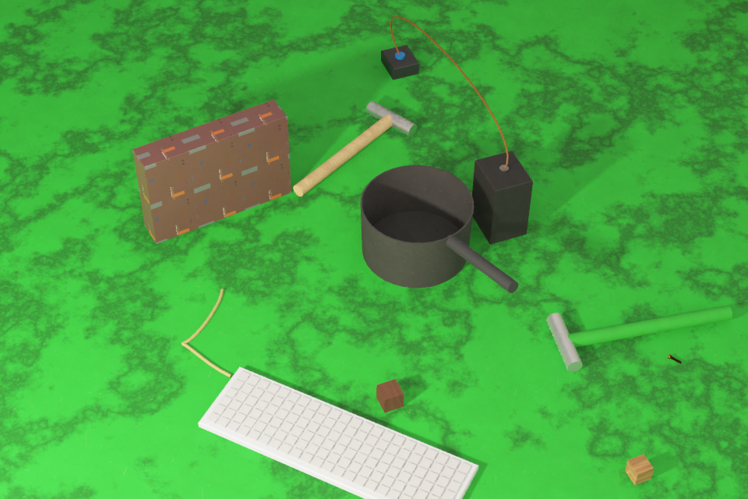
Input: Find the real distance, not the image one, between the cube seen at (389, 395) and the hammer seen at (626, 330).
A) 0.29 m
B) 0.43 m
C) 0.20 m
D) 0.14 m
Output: B) 0.43 m
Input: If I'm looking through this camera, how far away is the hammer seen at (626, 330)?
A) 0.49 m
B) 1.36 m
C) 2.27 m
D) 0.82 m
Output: C) 2.27 m
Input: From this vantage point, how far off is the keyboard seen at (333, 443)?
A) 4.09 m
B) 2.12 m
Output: B) 2.12 m
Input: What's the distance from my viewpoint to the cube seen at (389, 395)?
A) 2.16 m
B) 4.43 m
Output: A) 2.16 m
